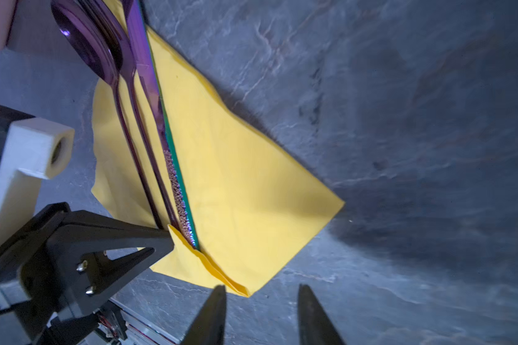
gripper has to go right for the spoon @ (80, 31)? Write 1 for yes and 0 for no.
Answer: 0
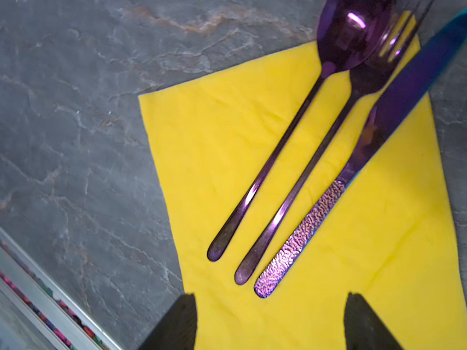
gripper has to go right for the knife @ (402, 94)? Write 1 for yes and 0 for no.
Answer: 1
